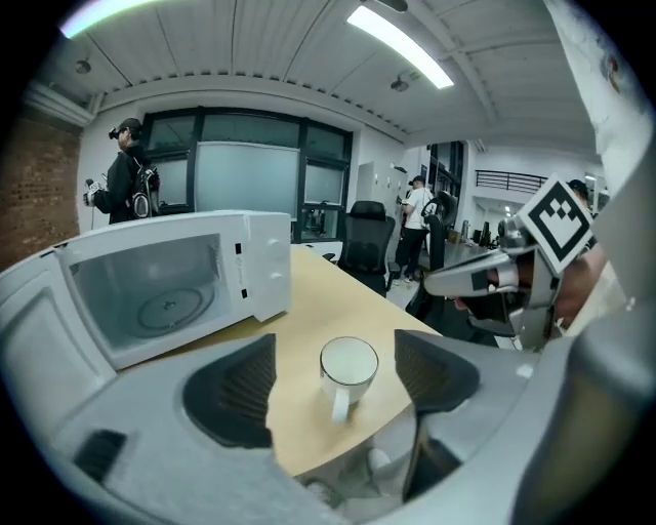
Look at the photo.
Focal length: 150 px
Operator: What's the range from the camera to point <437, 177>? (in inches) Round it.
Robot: 150 inches.
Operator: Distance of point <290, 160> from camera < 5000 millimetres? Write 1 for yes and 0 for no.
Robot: 1
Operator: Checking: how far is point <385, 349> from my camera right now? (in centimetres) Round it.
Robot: 29 centimetres.
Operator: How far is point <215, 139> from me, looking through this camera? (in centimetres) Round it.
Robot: 163 centimetres.
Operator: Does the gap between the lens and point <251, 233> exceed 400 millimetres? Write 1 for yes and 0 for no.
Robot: 0
